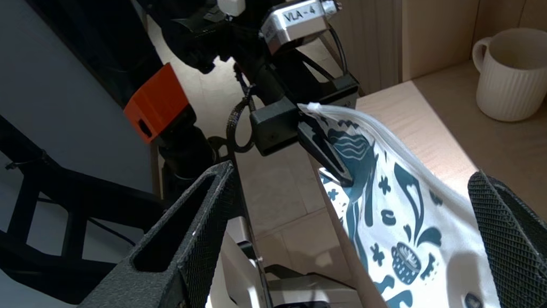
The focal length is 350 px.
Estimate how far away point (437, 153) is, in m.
0.493
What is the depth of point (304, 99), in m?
0.317
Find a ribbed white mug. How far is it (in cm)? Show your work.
Pixel: (538, 54)
Endpoints: (515, 28), (524, 118)
Size in the image = √((524 - 515)² + (118 - 28)²) = 90 px
True size ≈ 12.5 cm
Depth = focal length × true size / size in the image = 350 × 12.5 / 90 = 48.6 cm
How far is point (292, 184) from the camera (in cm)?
136.2
